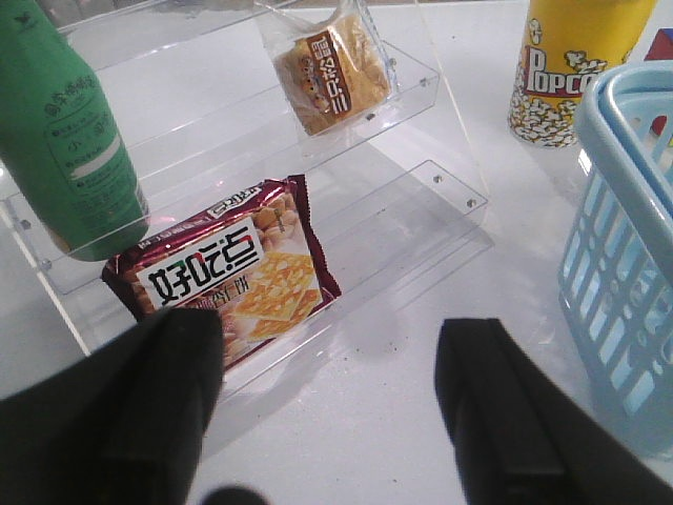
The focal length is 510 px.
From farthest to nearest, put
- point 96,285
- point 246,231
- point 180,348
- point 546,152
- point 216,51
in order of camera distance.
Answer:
1. point 216,51
2. point 546,152
3. point 96,285
4. point 246,231
5. point 180,348

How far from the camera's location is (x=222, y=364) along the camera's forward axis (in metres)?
0.115

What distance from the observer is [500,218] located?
1.669 ft

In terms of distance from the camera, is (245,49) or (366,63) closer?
(366,63)

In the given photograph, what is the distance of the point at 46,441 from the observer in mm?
68

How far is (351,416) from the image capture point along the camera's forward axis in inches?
14.88

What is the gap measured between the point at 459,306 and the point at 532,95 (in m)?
0.251

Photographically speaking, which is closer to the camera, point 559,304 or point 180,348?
point 180,348

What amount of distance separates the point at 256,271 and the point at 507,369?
28.3 centimetres

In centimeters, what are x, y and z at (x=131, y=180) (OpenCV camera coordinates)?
(-13.4, -3.2, 33.8)

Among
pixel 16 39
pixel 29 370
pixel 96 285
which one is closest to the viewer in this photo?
pixel 16 39

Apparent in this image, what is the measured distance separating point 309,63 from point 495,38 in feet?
1.501

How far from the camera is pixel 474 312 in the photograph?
1.433 ft

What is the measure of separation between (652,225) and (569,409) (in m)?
0.215

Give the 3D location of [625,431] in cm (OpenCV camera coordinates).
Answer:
(19.5, 13.7, 35.2)

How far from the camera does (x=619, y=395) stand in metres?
0.352

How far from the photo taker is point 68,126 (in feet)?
0.912

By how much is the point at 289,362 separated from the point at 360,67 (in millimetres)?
239

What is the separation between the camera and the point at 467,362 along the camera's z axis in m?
0.095

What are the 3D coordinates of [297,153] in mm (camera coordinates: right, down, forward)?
(-31, -58, 395)

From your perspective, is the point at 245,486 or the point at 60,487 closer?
the point at 60,487

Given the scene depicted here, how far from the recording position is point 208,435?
372 mm
